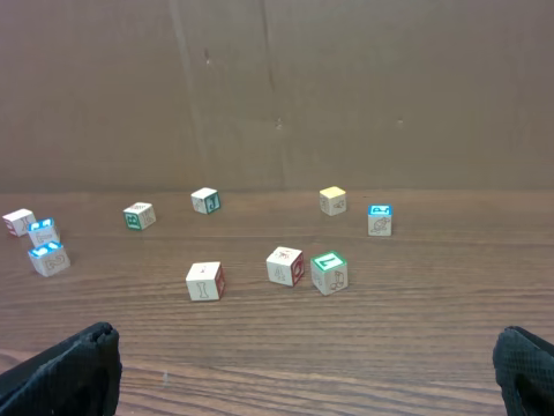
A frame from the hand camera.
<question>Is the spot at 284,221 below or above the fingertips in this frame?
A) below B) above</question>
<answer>B)</answer>
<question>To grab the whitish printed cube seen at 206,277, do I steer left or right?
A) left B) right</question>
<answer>A)</answer>
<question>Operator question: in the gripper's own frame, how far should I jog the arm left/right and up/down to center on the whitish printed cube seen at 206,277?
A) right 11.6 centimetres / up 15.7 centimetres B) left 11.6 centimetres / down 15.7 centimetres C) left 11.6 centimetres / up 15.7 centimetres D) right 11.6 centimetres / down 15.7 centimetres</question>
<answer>B)</answer>
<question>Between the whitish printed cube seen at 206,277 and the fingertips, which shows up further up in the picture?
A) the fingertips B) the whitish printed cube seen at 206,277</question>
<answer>B)</answer>
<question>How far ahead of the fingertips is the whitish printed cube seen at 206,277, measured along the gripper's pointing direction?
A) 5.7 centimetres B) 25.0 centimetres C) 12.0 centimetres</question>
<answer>B)</answer>
